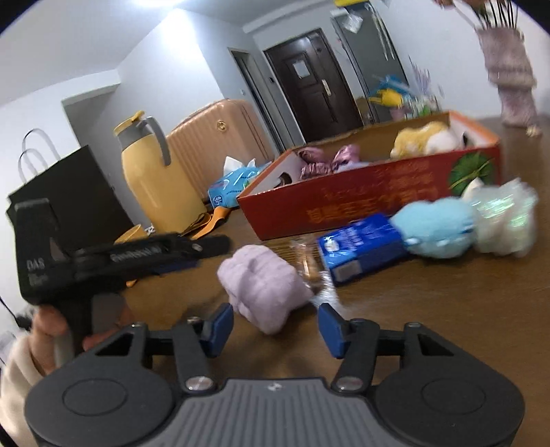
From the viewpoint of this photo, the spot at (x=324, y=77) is 12.1 feet away.
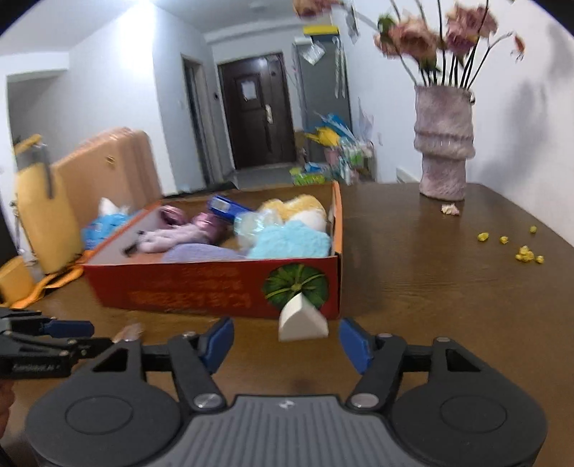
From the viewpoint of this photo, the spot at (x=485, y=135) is 1.6 feet away.
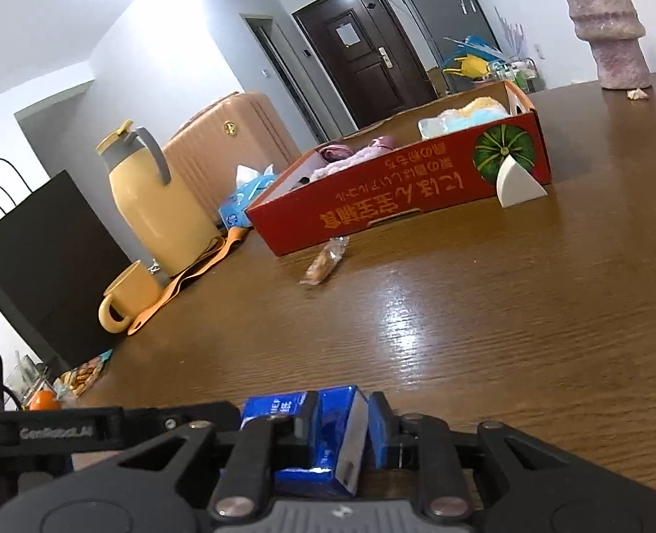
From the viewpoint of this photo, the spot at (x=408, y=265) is 0.9 feet away.
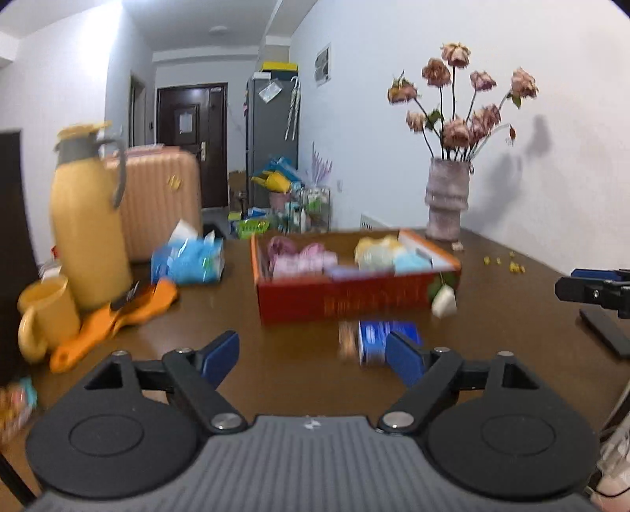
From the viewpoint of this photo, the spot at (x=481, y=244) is 2.5 feet away.
